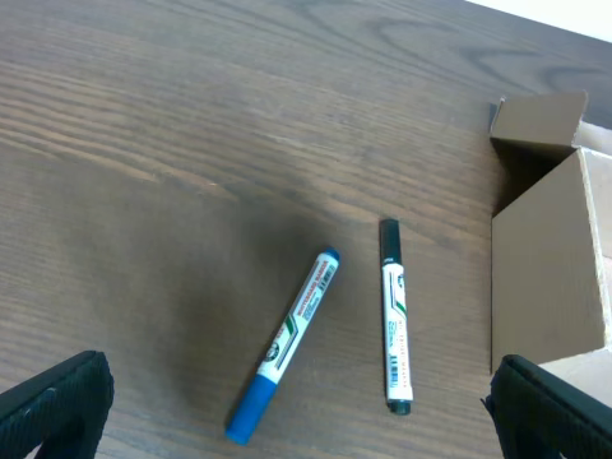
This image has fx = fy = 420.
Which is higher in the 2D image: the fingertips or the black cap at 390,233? In the 2D image, the black cap at 390,233 appears higher than the fingertips.
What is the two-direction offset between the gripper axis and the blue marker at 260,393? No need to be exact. That's 0.02 m left and 0.13 m down.
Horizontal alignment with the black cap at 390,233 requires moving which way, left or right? Confirmed: right.
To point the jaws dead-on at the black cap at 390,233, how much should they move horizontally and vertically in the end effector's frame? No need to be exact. It's 0.07 m right and 0.07 m down in the gripper's frame.
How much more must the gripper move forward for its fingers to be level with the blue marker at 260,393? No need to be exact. Around 0.11 m to go.
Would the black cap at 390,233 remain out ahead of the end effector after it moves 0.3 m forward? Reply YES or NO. NO
